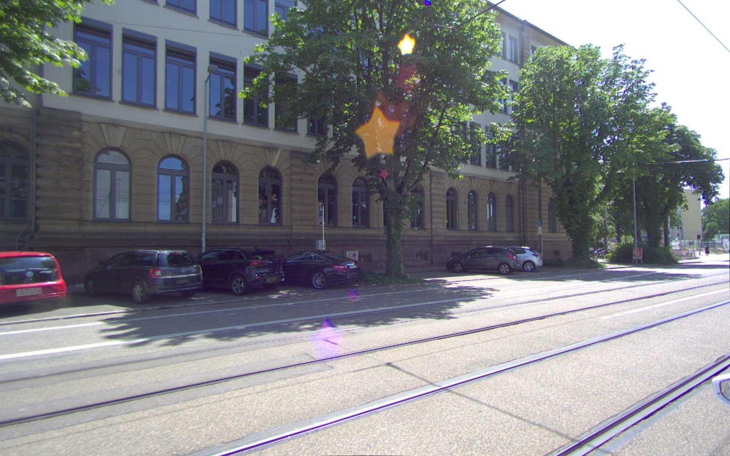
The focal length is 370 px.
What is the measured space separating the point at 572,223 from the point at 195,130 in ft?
76.3

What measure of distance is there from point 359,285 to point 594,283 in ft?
27.0

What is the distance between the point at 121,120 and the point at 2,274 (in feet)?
28.0

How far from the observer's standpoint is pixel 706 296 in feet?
32.3

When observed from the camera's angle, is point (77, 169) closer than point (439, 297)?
No

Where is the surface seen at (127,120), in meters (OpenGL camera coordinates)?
(-10.03, 4.43, -15.65)

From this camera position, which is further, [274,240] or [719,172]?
[719,172]

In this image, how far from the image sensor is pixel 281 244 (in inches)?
755

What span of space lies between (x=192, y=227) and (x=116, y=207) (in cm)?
344

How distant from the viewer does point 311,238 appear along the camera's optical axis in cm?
1986

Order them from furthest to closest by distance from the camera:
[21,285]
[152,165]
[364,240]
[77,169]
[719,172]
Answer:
[719,172] → [364,240] → [152,165] → [77,169] → [21,285]

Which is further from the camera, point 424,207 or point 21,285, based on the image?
point 424,207

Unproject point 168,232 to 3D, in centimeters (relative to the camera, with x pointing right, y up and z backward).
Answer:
(-866, -9, -1629)

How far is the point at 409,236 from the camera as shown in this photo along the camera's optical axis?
23.9m

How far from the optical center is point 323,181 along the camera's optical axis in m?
21.1

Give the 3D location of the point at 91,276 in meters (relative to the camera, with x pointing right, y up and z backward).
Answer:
(-8.72, -1.38, -11.82)

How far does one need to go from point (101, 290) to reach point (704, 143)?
42002 millimetres

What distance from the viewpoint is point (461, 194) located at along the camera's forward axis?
27261mm

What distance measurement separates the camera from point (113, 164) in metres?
15.6

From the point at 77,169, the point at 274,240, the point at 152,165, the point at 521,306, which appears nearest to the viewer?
the point at 521,306

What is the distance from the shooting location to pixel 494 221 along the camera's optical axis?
29694 mm

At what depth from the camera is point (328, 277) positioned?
1371cm

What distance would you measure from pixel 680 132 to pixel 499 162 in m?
14.4
